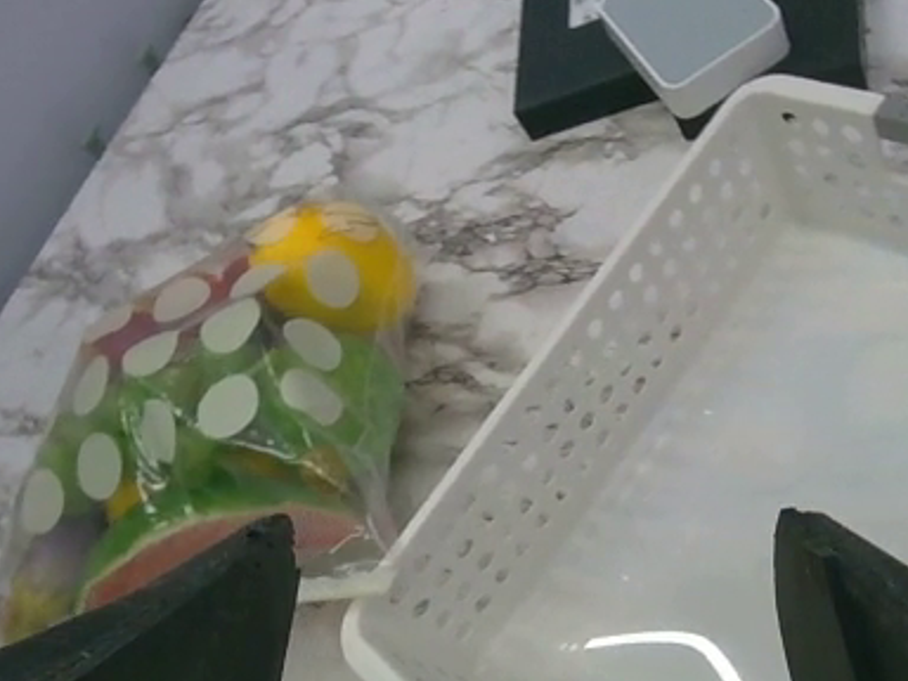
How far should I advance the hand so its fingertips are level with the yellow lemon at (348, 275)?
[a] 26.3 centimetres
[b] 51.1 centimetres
a
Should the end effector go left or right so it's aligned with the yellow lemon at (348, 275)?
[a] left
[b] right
a
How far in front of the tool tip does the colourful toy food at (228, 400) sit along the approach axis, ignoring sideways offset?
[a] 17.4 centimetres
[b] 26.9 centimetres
a
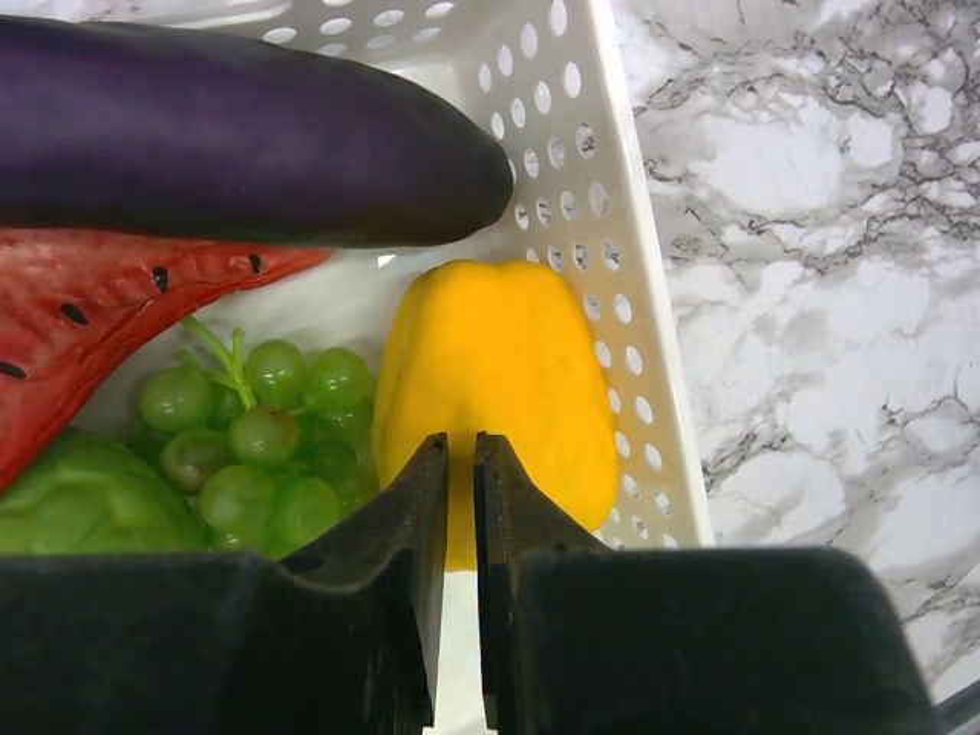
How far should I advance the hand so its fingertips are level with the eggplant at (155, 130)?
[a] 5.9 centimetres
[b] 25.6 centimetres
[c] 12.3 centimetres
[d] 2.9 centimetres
d
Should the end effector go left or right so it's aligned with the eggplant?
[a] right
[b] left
b
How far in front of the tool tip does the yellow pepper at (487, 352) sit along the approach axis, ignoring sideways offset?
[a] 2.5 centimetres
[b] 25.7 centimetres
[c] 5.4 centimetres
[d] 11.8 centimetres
a
